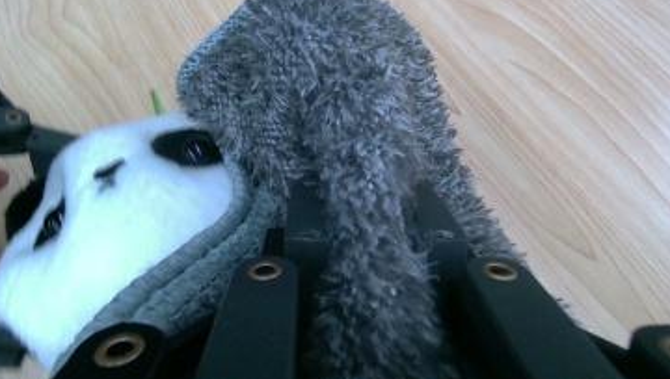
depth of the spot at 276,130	10.4 cm
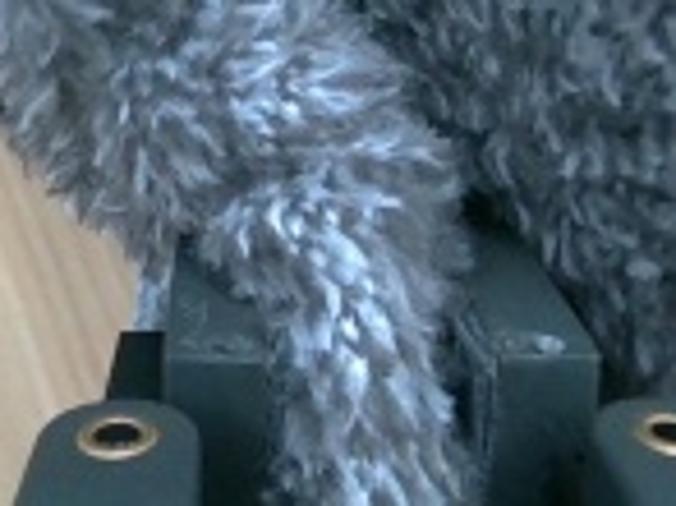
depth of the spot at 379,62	8.6 cm
